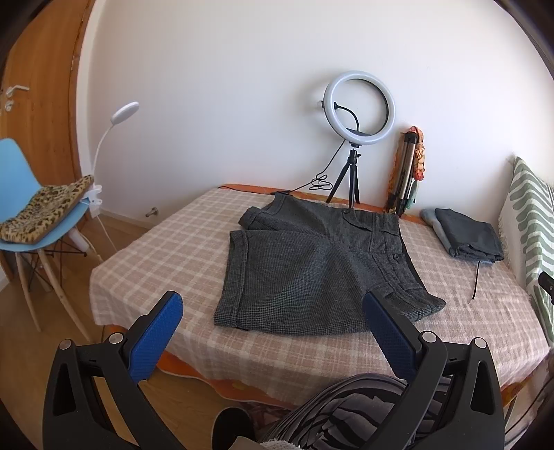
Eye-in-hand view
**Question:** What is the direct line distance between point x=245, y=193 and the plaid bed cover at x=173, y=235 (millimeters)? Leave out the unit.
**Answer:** 328

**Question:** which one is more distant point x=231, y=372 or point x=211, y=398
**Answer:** point x=211, y=398

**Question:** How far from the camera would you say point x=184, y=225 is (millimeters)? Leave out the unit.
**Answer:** 514

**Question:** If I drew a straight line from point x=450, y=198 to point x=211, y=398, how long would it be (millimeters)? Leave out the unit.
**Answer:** 1048

